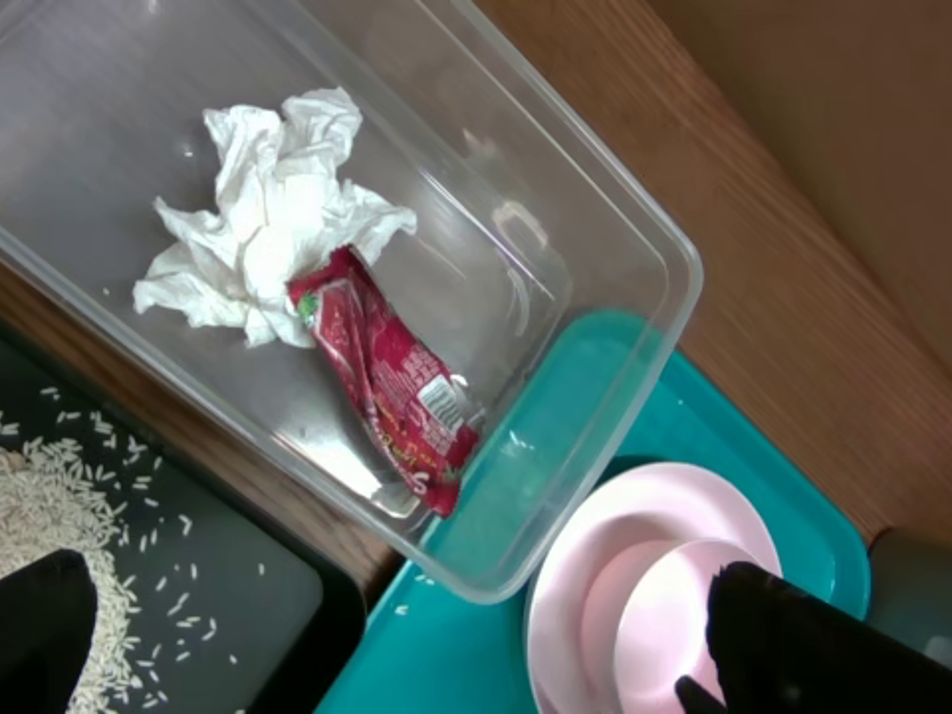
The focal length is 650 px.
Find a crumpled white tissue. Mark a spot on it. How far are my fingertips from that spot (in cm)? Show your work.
Where the fingertips would meet: at (398, 587), depth ≈ 9.5 cm
Crumpled white tissue: at (254, 219), depth ≈ 27.2 cm
Ahead = object depth - fingertip depth = 27.2 - 9.5 = 17.7 cm
Right of the fingertips ≈ -6.3 cm
Down from the fingertips ≈ -9.3 cm
Straight-line distance = √(ahead² + right² + down²) = √(17.7² + (-6.3)² + (-9.3)²) = 21.0 cm
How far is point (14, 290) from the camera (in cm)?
28.5
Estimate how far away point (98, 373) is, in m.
0.294
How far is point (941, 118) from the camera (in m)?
0.373
